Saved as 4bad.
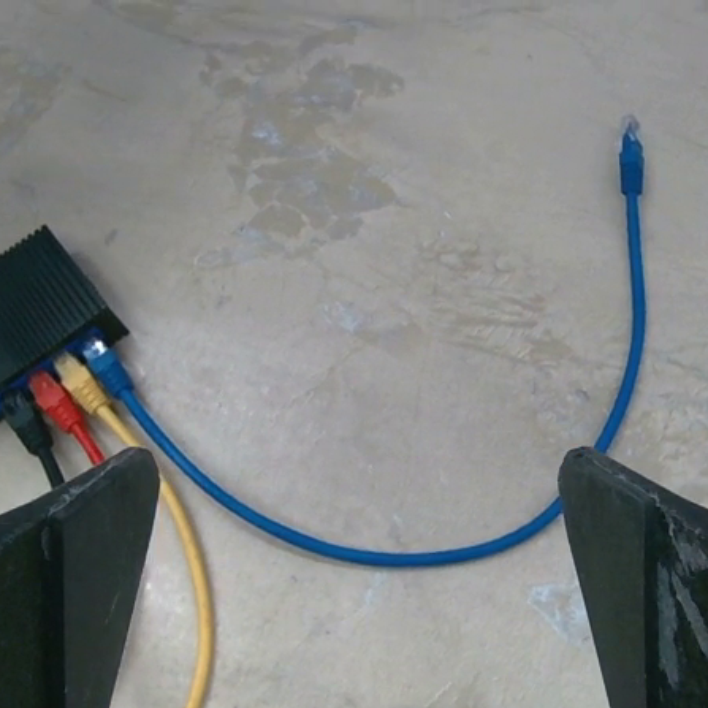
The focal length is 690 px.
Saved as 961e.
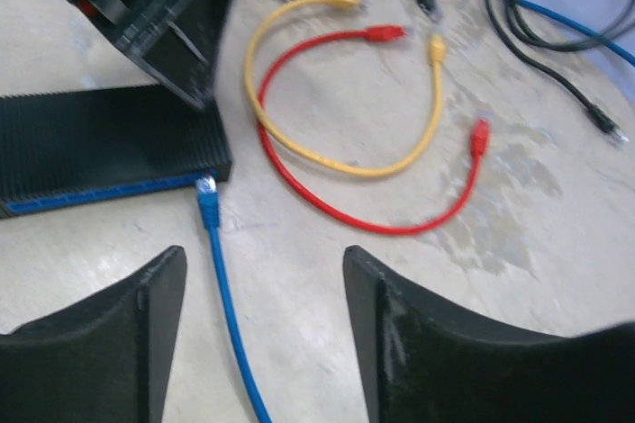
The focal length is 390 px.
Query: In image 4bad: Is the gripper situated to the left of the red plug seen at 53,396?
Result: No
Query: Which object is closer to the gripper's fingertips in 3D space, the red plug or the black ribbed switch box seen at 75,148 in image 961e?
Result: black ribbed switch box
